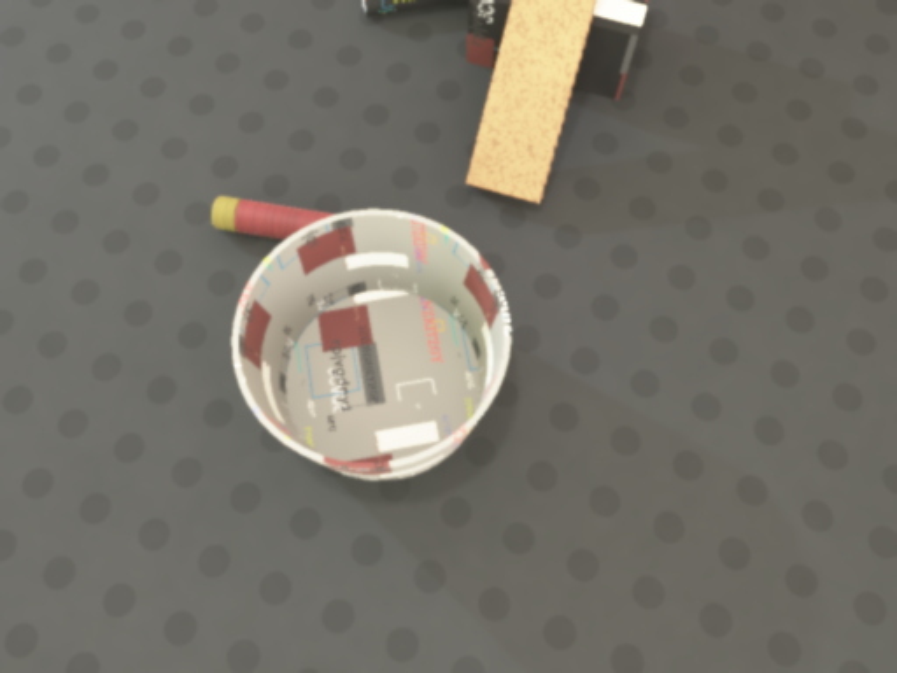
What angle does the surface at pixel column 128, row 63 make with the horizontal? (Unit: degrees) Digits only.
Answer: 0
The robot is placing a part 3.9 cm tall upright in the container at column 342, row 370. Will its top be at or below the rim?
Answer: Yes
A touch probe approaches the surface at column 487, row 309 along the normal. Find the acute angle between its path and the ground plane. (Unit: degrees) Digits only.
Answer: 7
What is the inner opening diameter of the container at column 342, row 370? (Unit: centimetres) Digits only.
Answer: 12.0
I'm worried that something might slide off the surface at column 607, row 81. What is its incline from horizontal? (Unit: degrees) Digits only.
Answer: 90
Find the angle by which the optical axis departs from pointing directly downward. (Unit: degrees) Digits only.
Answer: 21
